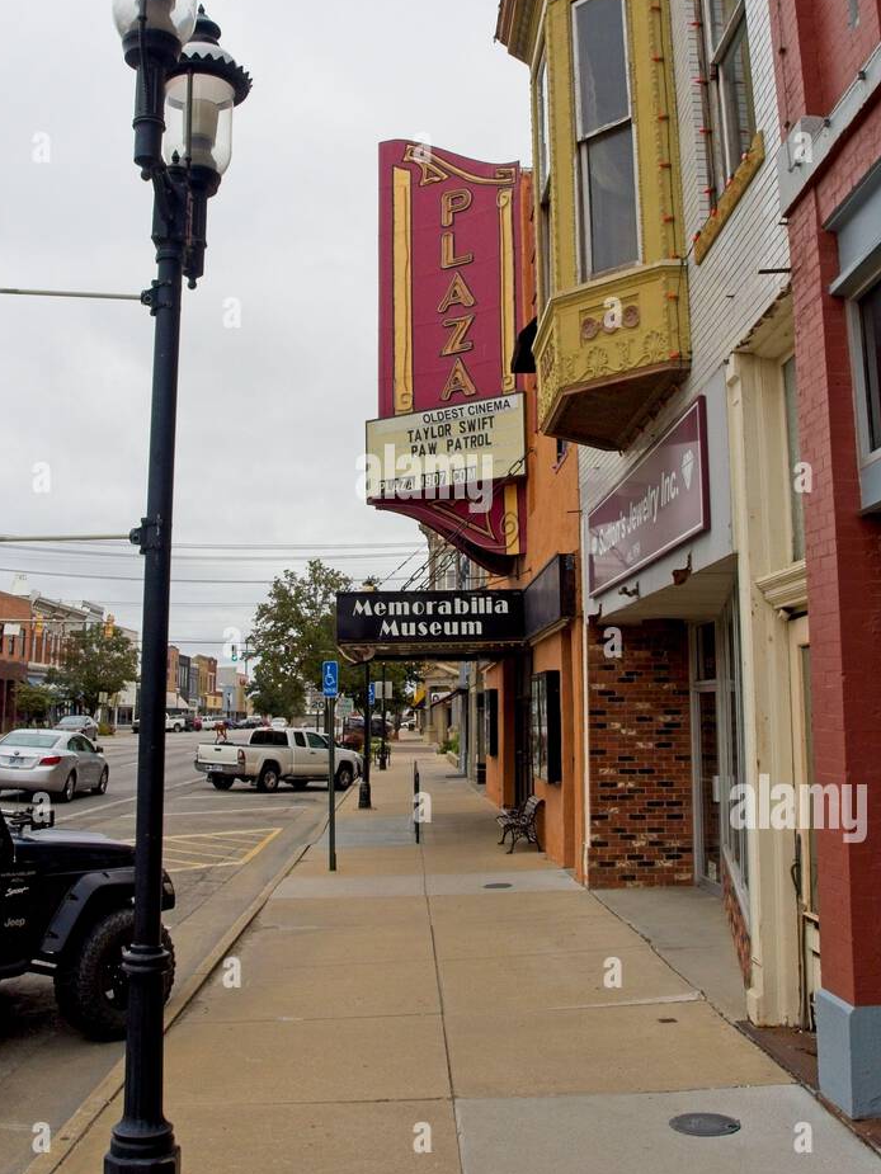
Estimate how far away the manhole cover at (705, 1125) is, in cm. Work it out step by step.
Opposite edges: (670, 1122), (741, 1127)
True size ≈ 31.5 cm
Size in the image = √((741 - 670)² + (1127 - 1122)²) = 71 px
Focal length ≈ 1200 px
Distance from the camera = focal length · true size / size in the image = 1200 · 31.5 / 71 = 532.4 cm
